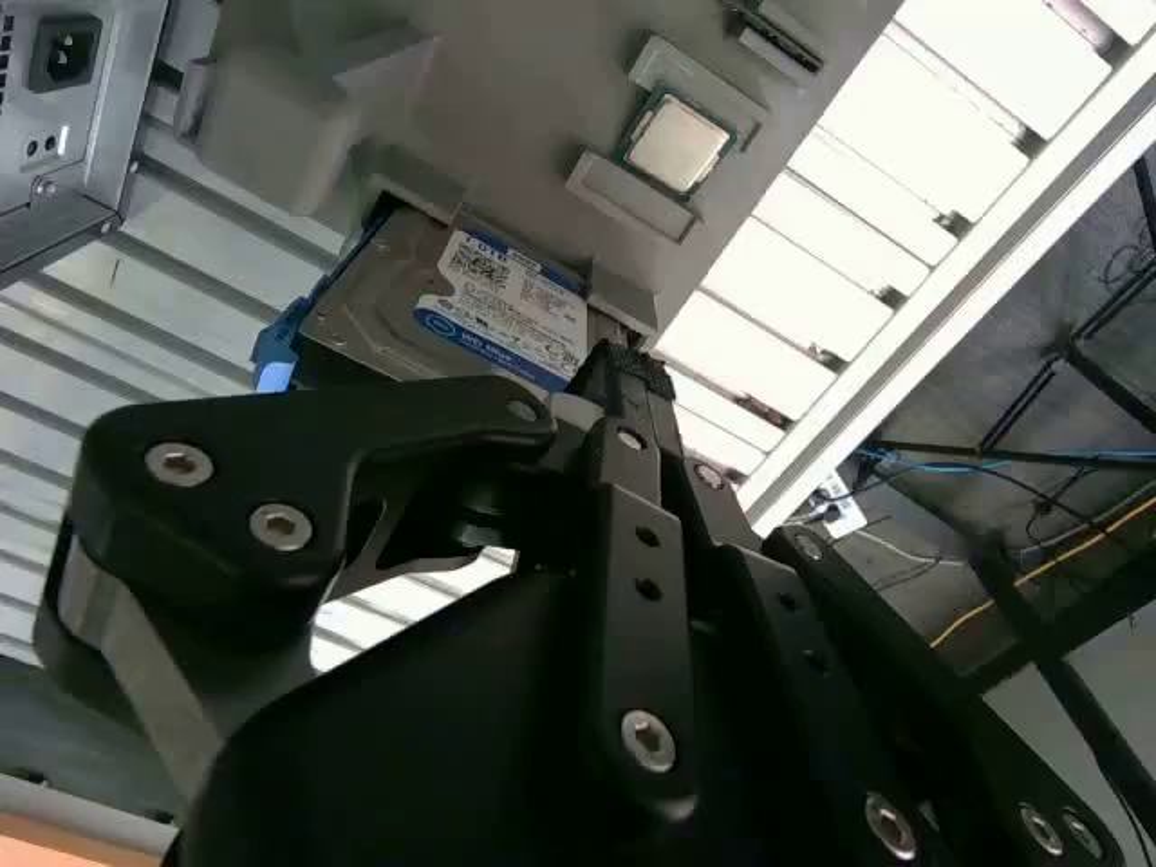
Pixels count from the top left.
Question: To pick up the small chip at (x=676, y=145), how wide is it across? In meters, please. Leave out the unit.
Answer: 0.035

